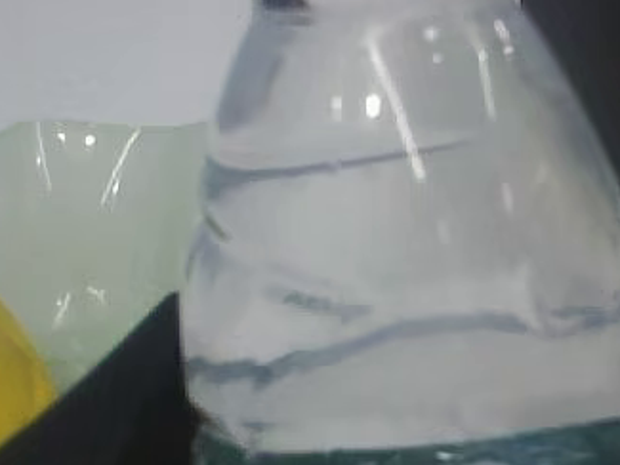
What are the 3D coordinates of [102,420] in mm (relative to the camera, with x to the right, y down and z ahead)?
(-19, 17, 94)

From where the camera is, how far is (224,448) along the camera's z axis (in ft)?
0.35

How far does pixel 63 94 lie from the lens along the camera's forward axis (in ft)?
1.45

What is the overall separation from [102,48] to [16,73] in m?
0.04

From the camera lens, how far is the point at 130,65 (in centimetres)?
45.9

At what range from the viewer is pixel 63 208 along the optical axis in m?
0.33

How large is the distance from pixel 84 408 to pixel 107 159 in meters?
0.26

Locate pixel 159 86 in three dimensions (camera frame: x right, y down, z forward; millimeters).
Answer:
(-69, -67, 434)

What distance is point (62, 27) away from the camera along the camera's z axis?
1.702 ft

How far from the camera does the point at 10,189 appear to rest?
1.107 feet

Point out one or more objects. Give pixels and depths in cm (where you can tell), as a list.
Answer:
- water bottle (405, 265)
- plate (58, 208): 33.0 cm

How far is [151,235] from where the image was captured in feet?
1.05

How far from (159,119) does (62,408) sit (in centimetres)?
31.8

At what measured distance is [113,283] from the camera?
1.018ft
